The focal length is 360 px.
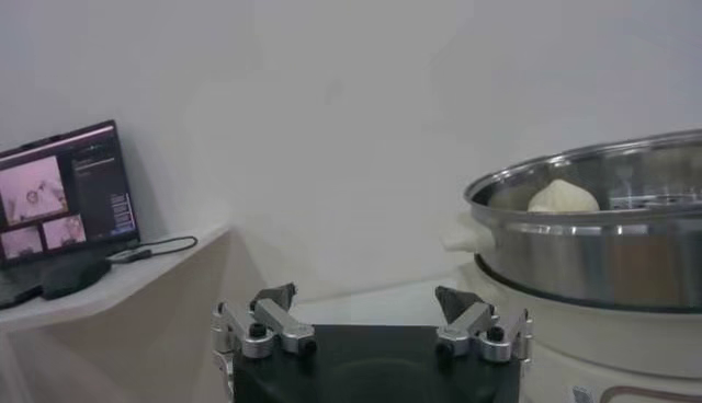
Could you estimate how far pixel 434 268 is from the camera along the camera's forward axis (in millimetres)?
714

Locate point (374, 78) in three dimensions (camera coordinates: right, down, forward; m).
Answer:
(0.040, -0.228, 0.659)

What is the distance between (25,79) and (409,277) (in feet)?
2.908

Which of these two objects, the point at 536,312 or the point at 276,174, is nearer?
the point at 536,312

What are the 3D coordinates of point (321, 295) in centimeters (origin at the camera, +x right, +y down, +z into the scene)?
(-6.4, 19.2, 75.4)

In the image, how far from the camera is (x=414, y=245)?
0.711m

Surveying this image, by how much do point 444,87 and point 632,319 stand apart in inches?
19.57

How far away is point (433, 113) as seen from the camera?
659mm

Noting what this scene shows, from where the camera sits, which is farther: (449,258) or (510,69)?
(449,258)

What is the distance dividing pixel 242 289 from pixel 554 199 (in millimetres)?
621

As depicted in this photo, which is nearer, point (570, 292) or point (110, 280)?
point (570, 292)

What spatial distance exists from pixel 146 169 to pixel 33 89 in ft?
0.943

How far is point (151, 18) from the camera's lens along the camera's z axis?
2.242 ft

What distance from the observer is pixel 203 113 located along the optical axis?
707mm

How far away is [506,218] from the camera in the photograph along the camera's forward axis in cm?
29.3

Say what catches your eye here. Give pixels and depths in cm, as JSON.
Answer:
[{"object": "steamer", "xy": [614, 241], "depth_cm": 23.4}]

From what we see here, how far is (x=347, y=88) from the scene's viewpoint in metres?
0.668

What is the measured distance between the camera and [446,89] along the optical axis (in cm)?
64.8
